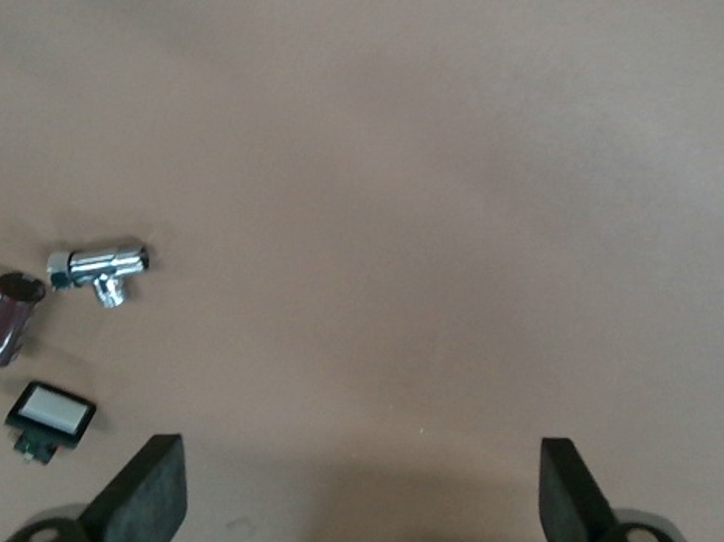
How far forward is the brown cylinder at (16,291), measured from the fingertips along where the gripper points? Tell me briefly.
The brown cylinder at (16,291): 21.8 cm.

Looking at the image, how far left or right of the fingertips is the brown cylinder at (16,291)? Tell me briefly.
Roughly 23.5 cm to the left.

